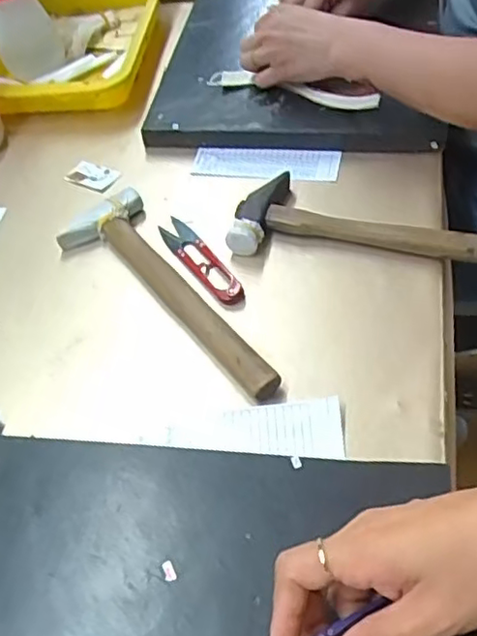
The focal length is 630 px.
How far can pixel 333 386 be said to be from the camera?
0.457 meters

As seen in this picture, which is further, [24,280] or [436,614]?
[24,280]

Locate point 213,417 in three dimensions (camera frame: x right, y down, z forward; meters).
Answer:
(-0.017, 0.070, 0.448)

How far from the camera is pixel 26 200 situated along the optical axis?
0.621m

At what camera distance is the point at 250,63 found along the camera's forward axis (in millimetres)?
631

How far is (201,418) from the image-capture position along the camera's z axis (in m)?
0.450

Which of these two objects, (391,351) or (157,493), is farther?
(391,351)

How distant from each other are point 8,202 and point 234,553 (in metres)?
0.418

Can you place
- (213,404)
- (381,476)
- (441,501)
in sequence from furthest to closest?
(213,404) → (381,476) → (441,501)

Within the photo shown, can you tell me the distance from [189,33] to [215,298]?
38.4 centimetres

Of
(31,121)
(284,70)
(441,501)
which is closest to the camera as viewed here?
(441,501)

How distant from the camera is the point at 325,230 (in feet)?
1.748

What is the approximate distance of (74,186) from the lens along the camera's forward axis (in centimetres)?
62.4

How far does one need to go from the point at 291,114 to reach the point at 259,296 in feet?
0.690

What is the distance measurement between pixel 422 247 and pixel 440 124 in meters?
0.132

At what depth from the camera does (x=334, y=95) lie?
60.6 centimetres

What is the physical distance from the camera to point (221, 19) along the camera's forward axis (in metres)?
0.734

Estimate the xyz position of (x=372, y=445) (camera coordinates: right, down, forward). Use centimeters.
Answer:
(9.1, 8.7, 43.0)

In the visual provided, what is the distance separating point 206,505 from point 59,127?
46.7 cm

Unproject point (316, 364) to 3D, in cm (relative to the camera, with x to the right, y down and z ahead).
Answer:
(5.9, 3.5, 47.3)

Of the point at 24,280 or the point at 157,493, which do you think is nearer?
the point at 157,493

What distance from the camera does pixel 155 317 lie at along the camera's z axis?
507 mm

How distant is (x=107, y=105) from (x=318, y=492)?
0.497 m
